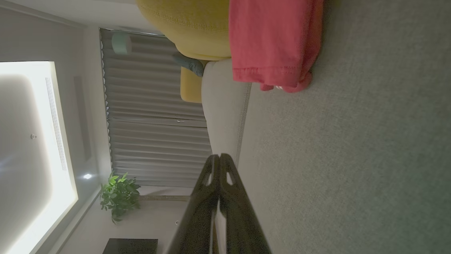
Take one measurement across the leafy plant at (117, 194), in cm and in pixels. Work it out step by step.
True size: about 74.4 cm
Opposite edges: (101, 206), (134, 183)
Apparent size = sqrt((134 - 101)^2 + (206 - 183)^2) = 40 px
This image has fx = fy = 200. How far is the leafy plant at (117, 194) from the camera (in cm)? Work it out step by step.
Distance = focal length * true size / apparent size = 200 * 74.4 / 40 = 372.0 cm
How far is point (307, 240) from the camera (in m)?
0.186
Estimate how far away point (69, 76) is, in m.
3.035
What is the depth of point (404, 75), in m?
0.111
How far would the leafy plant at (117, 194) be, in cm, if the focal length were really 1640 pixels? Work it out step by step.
Distance = focal length * true size / apparent size = 1640 * 74.4 / 40 = 3050.4 cm
